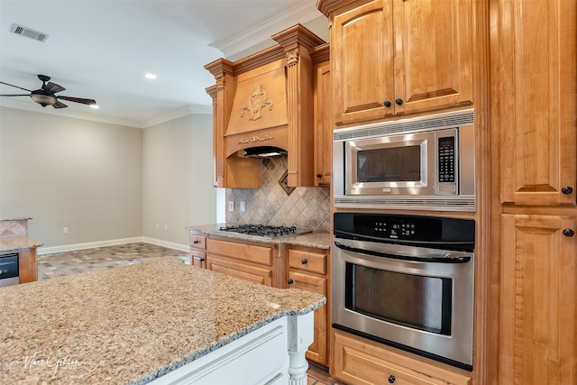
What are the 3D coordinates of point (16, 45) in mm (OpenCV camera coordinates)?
(-3246, -1755, 3543)

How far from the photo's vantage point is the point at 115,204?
7031mm

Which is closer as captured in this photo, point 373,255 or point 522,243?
point 522,243

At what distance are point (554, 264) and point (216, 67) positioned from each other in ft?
9.74

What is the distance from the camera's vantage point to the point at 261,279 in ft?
7.97

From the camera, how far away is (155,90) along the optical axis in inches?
204

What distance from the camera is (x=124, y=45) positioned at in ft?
11.7

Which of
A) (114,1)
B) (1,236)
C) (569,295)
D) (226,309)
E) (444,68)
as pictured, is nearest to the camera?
(226,309)

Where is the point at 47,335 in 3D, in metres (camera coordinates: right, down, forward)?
(-0.57, 0.34, 0.70)

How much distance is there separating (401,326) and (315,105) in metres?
1.75

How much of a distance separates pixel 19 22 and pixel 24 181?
3.91 meters

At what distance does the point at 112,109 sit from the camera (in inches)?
248

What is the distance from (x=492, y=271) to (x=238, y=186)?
2.33 meters

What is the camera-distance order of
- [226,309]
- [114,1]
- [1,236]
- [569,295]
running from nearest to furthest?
1. [226,309]
2. [569,295]
3. [114,1]
4. [1,236]

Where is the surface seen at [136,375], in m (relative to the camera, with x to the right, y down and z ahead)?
(-0.28, 0.34, 0.55)

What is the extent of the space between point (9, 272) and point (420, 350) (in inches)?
111

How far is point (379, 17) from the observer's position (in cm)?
174

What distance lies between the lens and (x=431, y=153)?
157cm

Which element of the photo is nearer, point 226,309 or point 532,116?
point 226,309

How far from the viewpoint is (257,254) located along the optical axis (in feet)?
8.01

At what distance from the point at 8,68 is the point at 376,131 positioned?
5217 millimetres

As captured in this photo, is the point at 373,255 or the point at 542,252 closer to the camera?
the point at 542,252

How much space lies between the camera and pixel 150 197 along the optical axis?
7.28m
